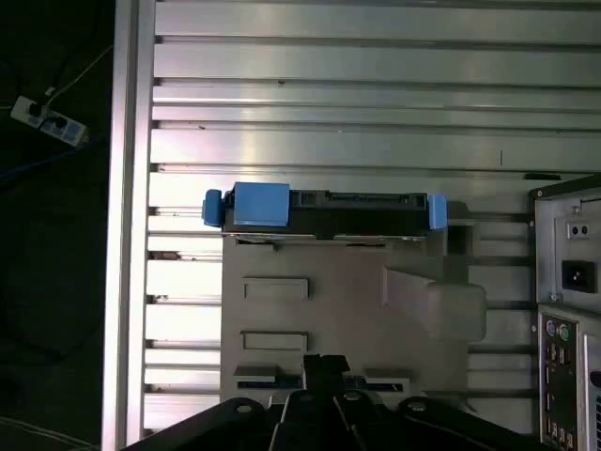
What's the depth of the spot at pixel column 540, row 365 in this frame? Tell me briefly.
32.4 centimetres from the camera.

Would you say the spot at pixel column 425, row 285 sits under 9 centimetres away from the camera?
no

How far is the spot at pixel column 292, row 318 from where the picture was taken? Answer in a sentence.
That's 32.4 centimetres.

